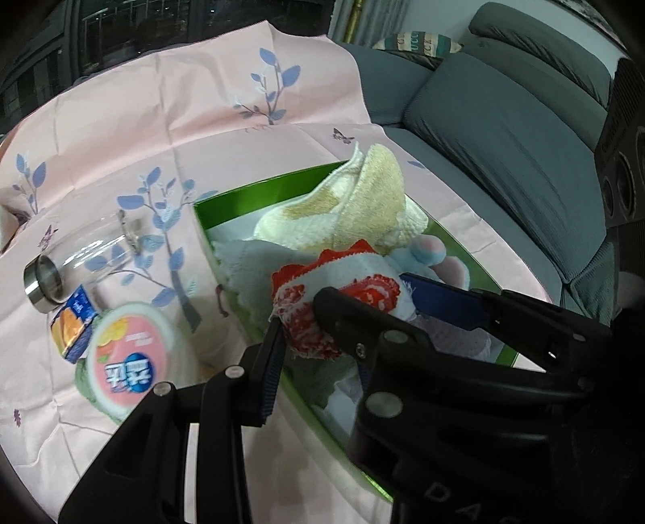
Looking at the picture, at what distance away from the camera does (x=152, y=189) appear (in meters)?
0.298

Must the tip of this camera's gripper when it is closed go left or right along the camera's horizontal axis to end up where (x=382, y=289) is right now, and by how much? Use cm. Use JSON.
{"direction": "right", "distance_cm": 2.8}

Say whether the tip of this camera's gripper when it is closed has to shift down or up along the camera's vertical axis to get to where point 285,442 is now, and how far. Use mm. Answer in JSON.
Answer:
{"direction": "down", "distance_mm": 107}

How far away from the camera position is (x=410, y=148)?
1.820 feet

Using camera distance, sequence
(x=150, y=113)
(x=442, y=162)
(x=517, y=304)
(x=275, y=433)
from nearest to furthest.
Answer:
1. (x=517, y=304)
2. (x=275, y=433)
3. (x=150, y=113)
4. (x=442, y=162)

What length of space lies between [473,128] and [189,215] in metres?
0.666

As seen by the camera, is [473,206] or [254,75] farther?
[473,206]

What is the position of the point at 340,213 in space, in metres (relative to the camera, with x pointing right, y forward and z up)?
(0.016, 0.230, 0.048)

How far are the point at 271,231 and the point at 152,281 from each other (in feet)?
0.470

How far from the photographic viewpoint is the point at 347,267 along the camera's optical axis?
0.384ft

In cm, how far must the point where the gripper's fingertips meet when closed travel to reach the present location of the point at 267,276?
4.8

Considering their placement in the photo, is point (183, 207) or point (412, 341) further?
point (183, 207)

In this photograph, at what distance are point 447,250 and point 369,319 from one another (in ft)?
0.632

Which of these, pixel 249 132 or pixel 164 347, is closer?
pixel 164 347

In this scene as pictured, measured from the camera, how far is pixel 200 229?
18.3cm

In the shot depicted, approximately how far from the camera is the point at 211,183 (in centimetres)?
31.7

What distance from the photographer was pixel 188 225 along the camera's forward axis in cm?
26.7

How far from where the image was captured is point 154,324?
0.325 feet

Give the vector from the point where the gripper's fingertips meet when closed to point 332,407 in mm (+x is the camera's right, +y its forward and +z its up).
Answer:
(8, 49, -84)

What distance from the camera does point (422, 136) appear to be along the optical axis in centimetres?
61.6

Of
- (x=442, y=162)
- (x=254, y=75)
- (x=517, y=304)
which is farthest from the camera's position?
(x=442, y=162)

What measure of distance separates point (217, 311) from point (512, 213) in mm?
650

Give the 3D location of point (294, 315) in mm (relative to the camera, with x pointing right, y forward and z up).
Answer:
(-13, 109, -23)

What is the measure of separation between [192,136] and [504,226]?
0.701m

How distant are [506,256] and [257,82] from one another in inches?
23.46

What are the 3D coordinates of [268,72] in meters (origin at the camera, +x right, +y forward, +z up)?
(-0.114, 0.388, 0.395)

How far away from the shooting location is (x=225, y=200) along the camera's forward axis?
0.212m
